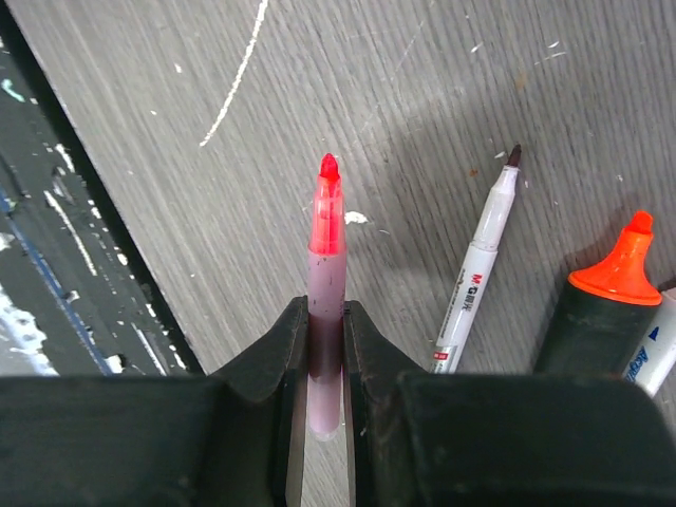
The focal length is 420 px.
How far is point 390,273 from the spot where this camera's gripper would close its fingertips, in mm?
34

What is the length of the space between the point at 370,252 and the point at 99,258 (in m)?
0.15

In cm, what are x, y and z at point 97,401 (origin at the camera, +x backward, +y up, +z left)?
(-3.3, -1.2, 1.9)

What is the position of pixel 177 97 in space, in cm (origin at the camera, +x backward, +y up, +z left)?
(-17.0, 6.6, 6.4)

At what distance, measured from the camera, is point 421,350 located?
0.582ft

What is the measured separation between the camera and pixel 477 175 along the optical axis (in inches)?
5.66

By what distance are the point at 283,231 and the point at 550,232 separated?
0.10 metres

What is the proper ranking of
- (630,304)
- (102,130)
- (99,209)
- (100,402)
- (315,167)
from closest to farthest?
(100,402)
(630,304)
(315,167)
(102,130)
(99,209)

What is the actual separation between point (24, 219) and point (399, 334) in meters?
0.21

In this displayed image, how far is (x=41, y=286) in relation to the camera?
0.24 m

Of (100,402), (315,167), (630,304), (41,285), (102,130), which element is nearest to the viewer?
(100,402)

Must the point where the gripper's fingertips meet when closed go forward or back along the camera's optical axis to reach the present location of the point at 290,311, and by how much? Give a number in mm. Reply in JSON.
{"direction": "back", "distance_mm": 21}

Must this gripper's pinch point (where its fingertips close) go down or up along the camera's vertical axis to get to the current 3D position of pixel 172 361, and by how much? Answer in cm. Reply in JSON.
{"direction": "down", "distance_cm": 4.1}

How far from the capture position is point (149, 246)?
8.13 inches

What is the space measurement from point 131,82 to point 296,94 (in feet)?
0.25

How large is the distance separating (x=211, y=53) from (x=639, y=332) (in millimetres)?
180

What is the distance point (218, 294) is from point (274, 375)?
0.13m

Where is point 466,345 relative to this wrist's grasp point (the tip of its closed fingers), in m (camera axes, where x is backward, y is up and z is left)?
(-0.020, -0.018, -0.057)

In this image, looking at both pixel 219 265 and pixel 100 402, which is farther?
pixel 219 265

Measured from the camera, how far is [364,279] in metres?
0.17

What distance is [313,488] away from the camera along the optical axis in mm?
235

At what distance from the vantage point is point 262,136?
0.539ft

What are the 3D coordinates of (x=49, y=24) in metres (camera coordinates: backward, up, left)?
(-0.177, 0.101, 0.122)

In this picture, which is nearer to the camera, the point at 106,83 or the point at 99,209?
the point at 106,83

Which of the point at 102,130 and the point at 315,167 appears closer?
the point at 315,167

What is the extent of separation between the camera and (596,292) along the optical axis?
13.1 centimetres

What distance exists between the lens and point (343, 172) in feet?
0.52
